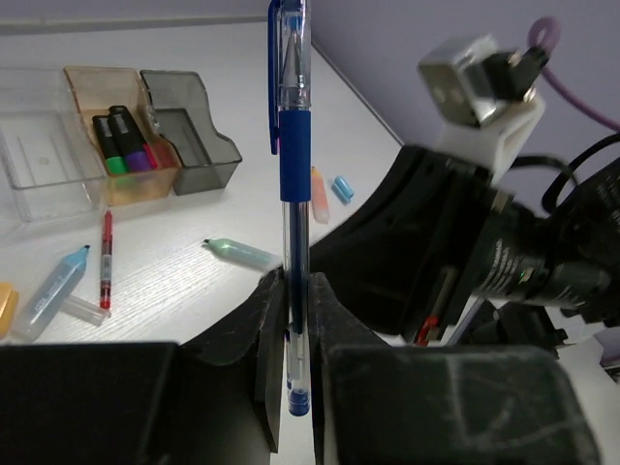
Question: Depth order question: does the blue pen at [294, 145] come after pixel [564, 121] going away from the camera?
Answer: Nope

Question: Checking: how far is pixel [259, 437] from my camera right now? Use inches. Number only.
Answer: 3.0

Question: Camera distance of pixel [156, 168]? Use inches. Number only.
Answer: 18.1

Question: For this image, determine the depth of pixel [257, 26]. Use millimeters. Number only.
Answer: 775

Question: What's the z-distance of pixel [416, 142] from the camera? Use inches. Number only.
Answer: 33.1

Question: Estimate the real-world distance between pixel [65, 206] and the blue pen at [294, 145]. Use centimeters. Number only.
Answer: 39.5

